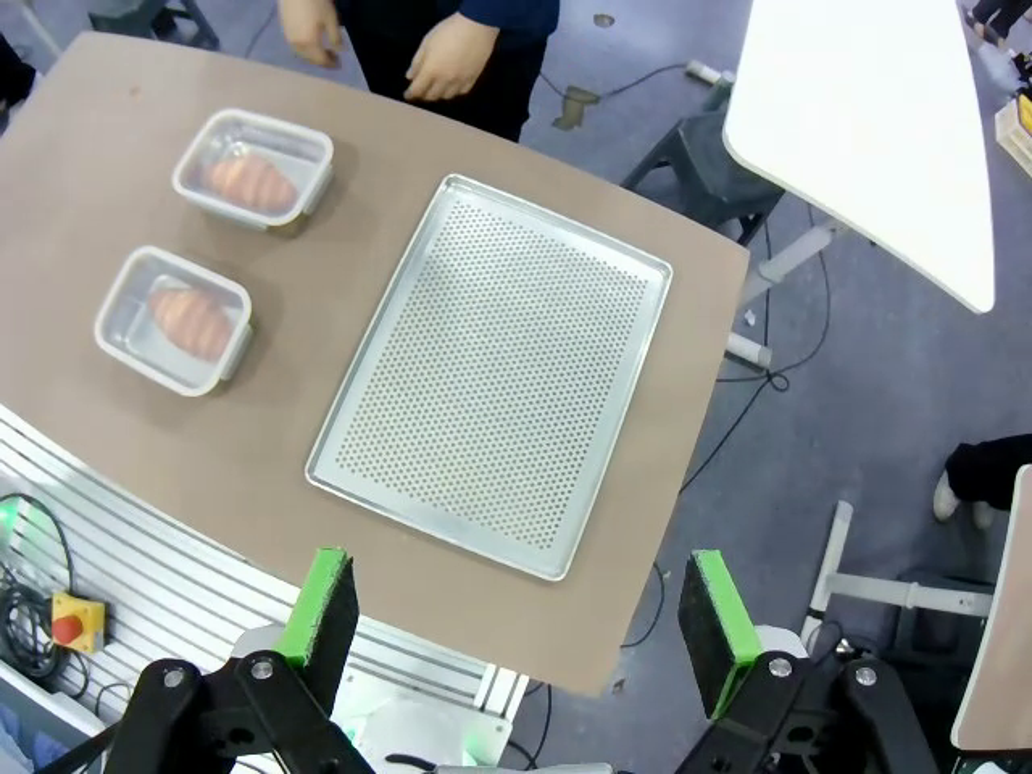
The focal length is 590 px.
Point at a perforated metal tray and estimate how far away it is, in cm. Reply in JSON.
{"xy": [499, 370], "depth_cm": 65.9}
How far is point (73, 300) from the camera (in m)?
0.612
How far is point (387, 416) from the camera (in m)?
0.636
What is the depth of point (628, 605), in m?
0.632
